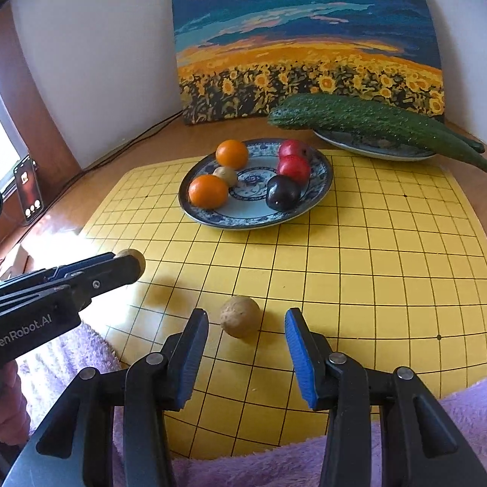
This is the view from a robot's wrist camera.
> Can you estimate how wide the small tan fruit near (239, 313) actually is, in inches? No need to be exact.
1in
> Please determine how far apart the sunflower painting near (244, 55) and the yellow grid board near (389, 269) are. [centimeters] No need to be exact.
40cm
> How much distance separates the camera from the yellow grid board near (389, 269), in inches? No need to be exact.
6in
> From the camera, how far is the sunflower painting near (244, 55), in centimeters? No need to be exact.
29cm
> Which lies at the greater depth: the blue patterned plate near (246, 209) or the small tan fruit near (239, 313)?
The blue patterned plate
